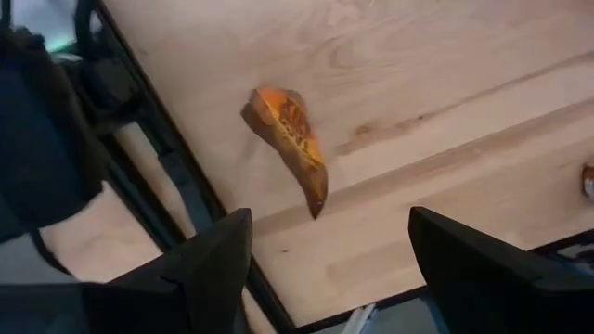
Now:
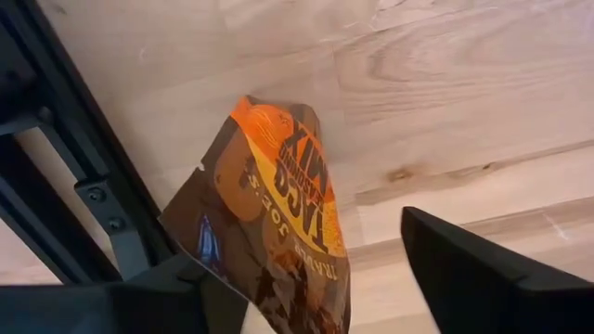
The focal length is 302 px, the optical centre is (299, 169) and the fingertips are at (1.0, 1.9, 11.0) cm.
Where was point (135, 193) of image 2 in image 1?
[192, 162]
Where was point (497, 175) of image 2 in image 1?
[431, 122]
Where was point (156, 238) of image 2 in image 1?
[209, 195]
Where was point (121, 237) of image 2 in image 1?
[187, 191]
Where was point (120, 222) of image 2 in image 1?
[186, 180]
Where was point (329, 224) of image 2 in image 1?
[311, 145]
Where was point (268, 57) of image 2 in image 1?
[267, 63]
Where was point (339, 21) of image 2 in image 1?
[307, 37]
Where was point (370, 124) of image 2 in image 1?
[336, 97]
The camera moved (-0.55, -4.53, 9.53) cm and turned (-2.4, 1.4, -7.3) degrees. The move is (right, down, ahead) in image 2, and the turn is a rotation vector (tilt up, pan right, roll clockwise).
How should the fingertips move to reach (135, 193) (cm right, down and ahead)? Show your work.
Match in image 1: (192, 162)
Lens distortion: small
Corrected for the turn = (192, 162) rotated by (2.4, -1.4, 7.3) degrees = (186, 135)
Shift in y = 135 - 193 = -58 px
Pixels from centre = 135 - 169 = -34 px
Depth = (focal length · move down - pixels from centre · move ahead) / shift = (302 · (-4.53) - (-34) · 9.53) / (-58) = (-1368.06 - (-324.02)) / (-58) = -1044.04 / (-58) = 18.0 cm
Right of the camera = (x - centre x) · depth / focal length = (135 - 299) · 18.0 / 302 = -9.8 cm
Down from the camera = (y - centre y) · depth / focal length = (193 - 169) · 18.0 / 302 = 1.4 cm
From the fingertips = (right, down, depth) - fingertips = (-9.8, 1.4, 18.0) - (1.0, 1.9, 11.0) = (-10.8, -0.5, 7.0) cm
Would closing now pinch that exact spot? no
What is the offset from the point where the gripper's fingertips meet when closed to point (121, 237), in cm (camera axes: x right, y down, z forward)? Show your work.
Match in image 1: (187, 191)
Lens distortion: small
Corrected for the turn = (187, 191) rotated by (2.4, -1.4, 7.3) degrees = (178, 164)
Shift in y = 164 - 237 = -73 px
Pixels from centre = 164 - 169 = -5 px
Depth = (focal length · move down - pixels from centre · move ahead) / shift = (302 · (-4.53) - (-5) · 9.53) / (-73) = (-1368.06 - (-47.65)) / (-73) = -1320.41 / (-73) = 18.1 cm
Right of the camera = (x - centre x) · depth / focal length = (121 - 299) · 18.1 / 302 = -10.7 cm
Down from the camera = (y - centre y) · depth / focal length = (237 - 169) · 18.1 / 302 = 4.1 cm
From the fingertips = (right, down, depth) - fingertips = (-10.7, 4.1, 18.1) - (1.0, 1.9, 11.0) = (-11.7, 2.2, 7.1) cm
Would closing now pinch that exact spot? no
